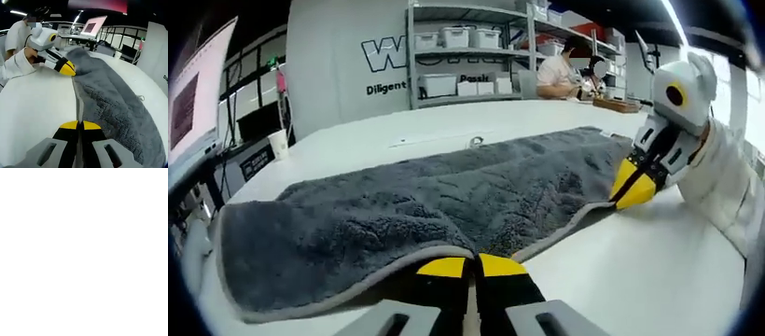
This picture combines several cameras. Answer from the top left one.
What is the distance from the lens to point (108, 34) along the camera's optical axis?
4.685 m

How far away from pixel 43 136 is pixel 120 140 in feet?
0.433

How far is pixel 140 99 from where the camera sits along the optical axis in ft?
0.751

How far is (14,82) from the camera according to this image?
15.6cm

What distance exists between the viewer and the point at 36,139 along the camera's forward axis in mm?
72

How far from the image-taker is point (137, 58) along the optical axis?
204.9cm

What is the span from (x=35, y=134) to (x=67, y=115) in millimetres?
71

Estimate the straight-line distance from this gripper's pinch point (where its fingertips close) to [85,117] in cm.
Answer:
0.3

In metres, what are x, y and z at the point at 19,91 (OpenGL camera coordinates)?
(-0.166, -0.018, -0.137)

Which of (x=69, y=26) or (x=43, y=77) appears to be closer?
(x=43, y=77)

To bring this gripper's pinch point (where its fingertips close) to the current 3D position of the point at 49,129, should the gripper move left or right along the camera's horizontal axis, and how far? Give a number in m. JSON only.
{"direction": "left", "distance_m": 0.057}

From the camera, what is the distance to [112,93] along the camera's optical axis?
17.8 centimetres

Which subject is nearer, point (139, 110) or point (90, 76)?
point (139, 110)

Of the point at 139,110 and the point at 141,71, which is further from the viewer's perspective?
the point at 141,71

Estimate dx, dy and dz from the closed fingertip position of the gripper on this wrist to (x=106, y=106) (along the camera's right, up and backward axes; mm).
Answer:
(44, 16, -19)

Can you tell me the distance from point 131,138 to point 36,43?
0.320 metres

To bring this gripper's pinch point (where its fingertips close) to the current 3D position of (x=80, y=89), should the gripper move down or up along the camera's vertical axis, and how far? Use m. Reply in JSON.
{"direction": "up", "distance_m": 0.048}

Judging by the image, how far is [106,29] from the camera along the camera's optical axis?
15.559 feet

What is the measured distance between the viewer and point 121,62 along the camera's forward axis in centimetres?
66.0

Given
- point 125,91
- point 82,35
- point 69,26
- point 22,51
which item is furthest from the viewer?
point 69,26

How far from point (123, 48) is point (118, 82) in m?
4.059

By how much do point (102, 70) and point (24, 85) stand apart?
28.4cm

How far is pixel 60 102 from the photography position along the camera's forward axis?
147 millimetres

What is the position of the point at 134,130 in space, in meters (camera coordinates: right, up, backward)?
(0.111, -0.098, -0.109)

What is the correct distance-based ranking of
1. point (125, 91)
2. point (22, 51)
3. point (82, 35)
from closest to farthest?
point (22, 51) → point (125, 91) → point (82, 35)

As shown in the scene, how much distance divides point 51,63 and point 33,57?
0.078 metres

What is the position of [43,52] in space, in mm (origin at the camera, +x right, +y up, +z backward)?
(-115, 94, -179)
